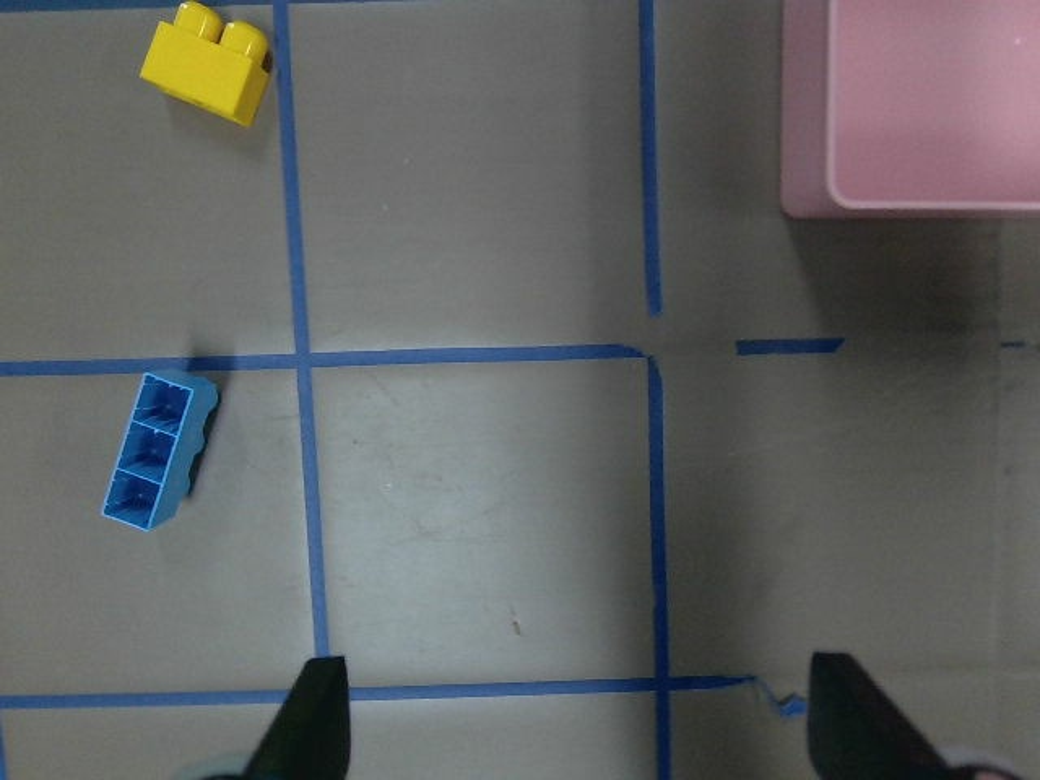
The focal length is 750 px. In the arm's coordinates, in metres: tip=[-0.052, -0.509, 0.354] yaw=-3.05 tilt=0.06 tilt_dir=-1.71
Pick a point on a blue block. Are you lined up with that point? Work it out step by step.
Blue block: at (164, 437)
Spot straight below the gripper: (539, 449)
Offset right in the picture ≈ -0.248 m
Offset up in the picture ≈ 0.016 m
Picture right, in the arm's axes = (cos(yaw), sin(yaw)) = (cos(-3.05), sin(-3.05)) = (-0.996, -0.091)
Picture up, in the arm's axes = (-sin(yaw), cos(yaw)) = (0.091, -0.996)
Move = offset right × picture right + offset up × picture up = -0.248 × (-0.996, -0.091) + 0.016 × (0.091, -0.996) = (0.248, 0.007) m
Target = tip + move = (-0.052, -0.509) + (0.248, 0.007) = (0.196, -0.502) m
Distance to move = √(0.248² + 0.007²) = 0.248 m
Lined up (within 0.02 m)? 0.248 ≥ 0.02, so no
